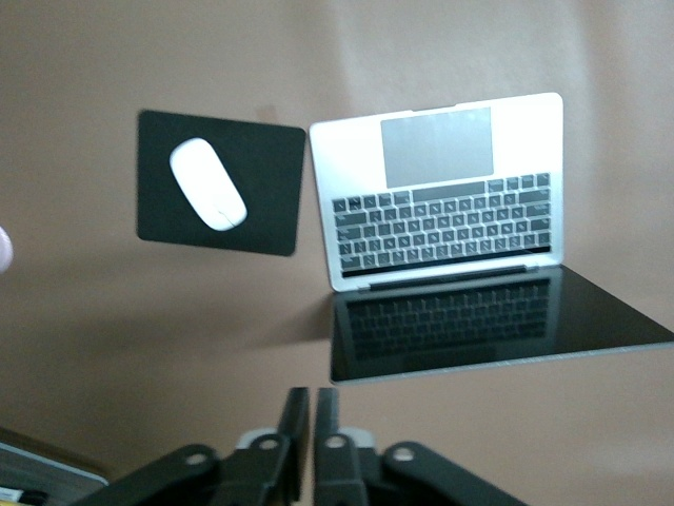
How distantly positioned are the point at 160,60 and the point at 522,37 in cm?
42.7

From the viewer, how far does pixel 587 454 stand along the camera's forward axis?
1.967 feet

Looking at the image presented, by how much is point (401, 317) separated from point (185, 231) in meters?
0.294

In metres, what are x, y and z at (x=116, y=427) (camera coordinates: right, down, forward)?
(-0.325, 0.246, 0.587)

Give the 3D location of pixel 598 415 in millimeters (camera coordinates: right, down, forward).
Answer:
(374, 229, 585)

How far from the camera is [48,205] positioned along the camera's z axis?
515 mm

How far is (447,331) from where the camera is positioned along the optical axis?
0.409 meters

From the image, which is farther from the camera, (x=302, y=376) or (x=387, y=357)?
(x=302, y=376)

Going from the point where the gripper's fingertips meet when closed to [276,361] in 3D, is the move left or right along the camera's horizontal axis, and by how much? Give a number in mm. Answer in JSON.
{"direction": "left", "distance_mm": 78}

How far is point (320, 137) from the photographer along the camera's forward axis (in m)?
0.494

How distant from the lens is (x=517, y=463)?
1.977ft

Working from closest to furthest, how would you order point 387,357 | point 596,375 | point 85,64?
point 387,357
point 85,64
point 596,375

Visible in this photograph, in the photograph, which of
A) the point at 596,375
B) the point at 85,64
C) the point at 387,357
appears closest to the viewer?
the point at 387,357

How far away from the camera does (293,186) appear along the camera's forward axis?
51.2cm

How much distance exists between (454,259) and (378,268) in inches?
3.89

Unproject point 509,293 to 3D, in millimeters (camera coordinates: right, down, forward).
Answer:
(196, 42, 471)

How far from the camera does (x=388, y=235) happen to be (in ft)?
1.710

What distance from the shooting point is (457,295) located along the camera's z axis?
482 millimetres

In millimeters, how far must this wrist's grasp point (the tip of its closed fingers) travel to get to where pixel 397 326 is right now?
280

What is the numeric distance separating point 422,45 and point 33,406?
28.15 inches

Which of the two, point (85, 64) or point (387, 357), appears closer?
point (387, 357)

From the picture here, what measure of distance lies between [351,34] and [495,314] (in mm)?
357

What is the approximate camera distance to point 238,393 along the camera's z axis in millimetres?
576

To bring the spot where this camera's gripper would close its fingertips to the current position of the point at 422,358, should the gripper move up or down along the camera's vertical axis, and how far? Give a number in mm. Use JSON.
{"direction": "down", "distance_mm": 29}

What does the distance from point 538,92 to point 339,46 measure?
245mm

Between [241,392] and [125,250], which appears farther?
[241,392]

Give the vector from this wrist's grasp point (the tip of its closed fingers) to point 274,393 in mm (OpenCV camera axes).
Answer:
(-83, 130, 412)
